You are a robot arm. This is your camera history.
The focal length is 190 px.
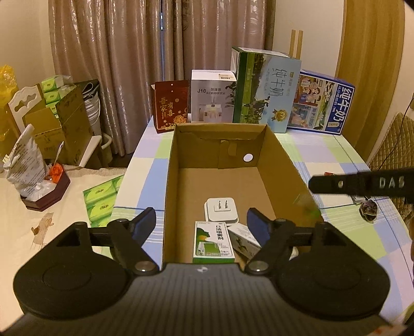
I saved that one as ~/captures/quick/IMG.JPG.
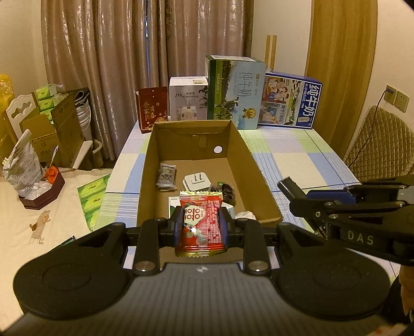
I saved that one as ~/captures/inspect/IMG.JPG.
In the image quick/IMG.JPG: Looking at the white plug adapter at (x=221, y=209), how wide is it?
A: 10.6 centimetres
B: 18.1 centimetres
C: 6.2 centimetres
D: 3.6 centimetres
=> C
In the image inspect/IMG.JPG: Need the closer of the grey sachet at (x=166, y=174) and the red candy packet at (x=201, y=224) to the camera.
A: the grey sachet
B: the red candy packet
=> B
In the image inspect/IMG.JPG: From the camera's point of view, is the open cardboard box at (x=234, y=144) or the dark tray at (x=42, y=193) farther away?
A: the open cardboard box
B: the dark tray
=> B
